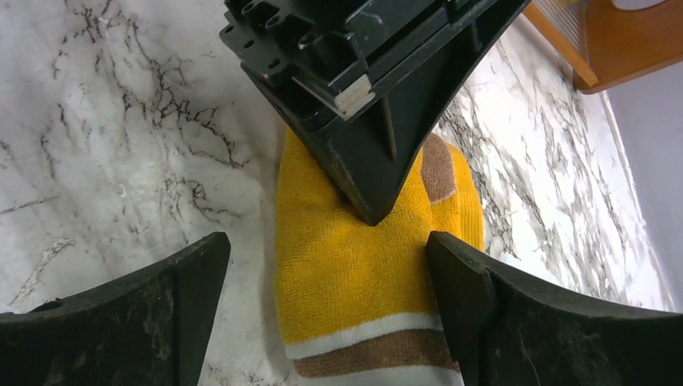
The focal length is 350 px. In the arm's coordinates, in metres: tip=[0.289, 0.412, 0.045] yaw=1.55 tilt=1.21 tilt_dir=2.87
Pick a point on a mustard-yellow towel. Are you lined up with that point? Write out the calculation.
Mustard-yellow towel: pixel (362, 330)
Where the gripper would land if lowered vertically: (328, 238)
Gap right in the picture ≈ 0.005 m
Gap up in the picture ≈ -0.035 m
Picture right, in the arm's axes = (cos(yaw), sin(yaw)) = (cos(1.55), sin(1.55)) = (0.021, 1.000)
Picture up, in the arm's axes = (-sin(yaw), cos(yaw)) = (-1.000, 0.021)
Move = gap right × picture right + gap up × picture up = 0.005 × (0.021, 1.000) + (-0.035) × (-1.000, 0.021) = (0.035, 0.004) m
New position = tip + move = (0.289, 0.412) + (0.035, 0.004) = (0.324, 0.416) m
Distance to move = √(0.035² + 0.004²) = 0.035 m
Lined up (within 0.02 m)? 0.035 ≥ 0.02, so no
